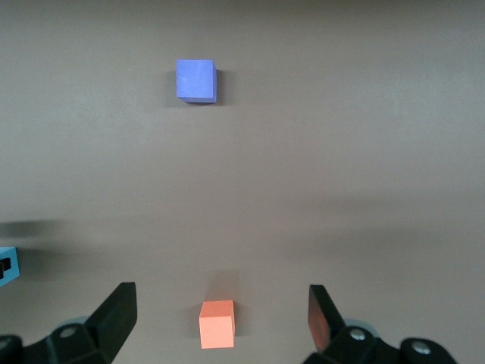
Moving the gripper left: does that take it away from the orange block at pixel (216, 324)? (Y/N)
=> N
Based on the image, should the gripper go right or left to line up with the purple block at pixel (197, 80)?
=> left
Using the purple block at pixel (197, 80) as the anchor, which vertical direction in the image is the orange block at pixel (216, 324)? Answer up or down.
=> down
